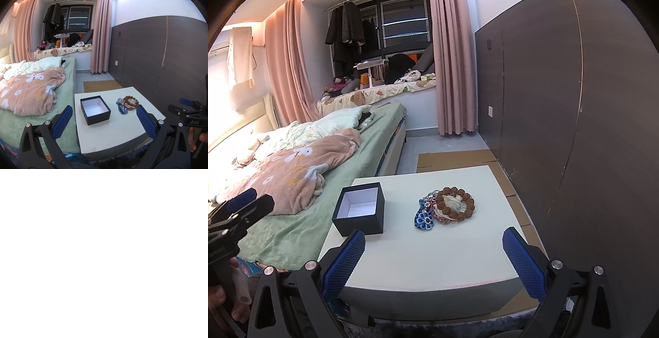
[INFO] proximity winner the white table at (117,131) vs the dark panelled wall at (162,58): The white table.
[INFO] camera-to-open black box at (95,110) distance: 385 mm.
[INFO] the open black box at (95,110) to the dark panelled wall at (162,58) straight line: 788 mm.
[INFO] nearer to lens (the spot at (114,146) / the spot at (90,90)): The spot at (114,146).
